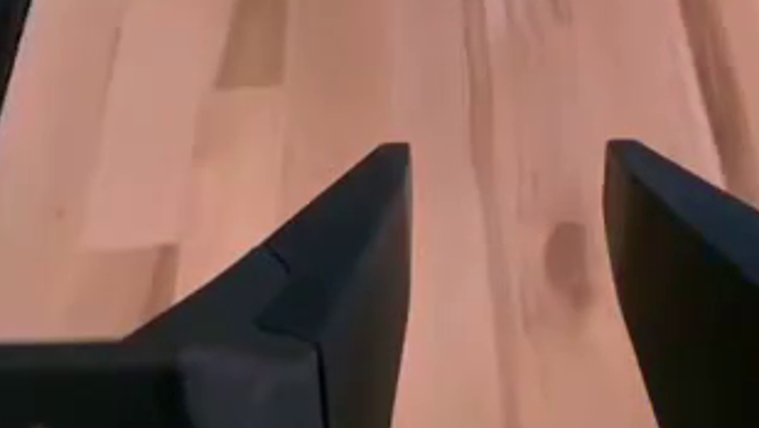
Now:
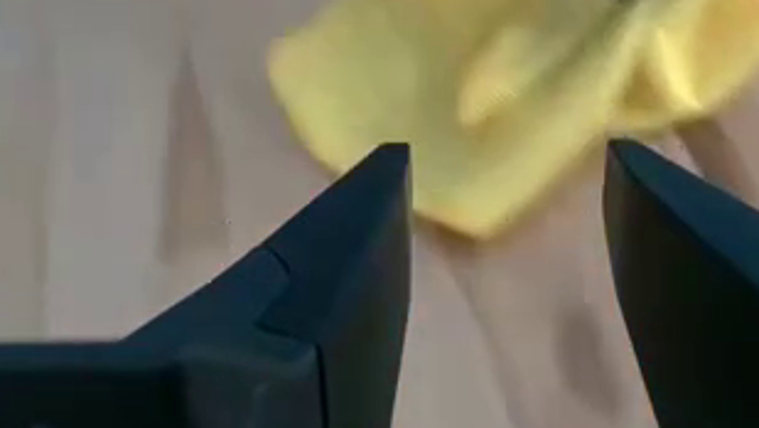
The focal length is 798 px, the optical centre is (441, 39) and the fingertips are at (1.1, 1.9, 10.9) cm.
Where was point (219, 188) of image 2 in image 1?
[281, 34]
